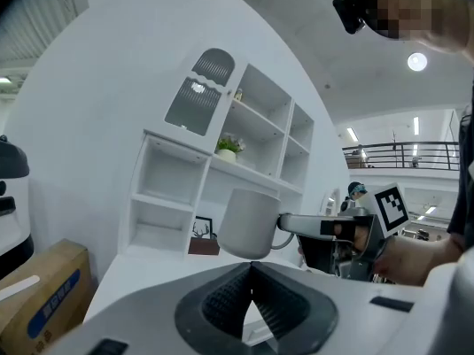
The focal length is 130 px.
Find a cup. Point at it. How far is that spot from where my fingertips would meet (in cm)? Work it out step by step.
Where the fingertips would meet: at (256, 254), depth ≈ 11.0 cm
Cup: at (246, 234), depth ≈ 18.2 cm
Forward = object depth - fingertip depth = 18.2 - 11.0 = 7.2 cm
Right of the fingertips ≈ -0.8 cm
Down from the fingertips ≈ 0.4 cm
Total distance = sqrt(forward^2 + right^2 + down^2) = sqrt(7.2^2 + (-0.8)^2 + 0.4^2) = 7.3 cm
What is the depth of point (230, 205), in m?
0.20
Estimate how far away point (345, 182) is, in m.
2.02
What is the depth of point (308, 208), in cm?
137.5
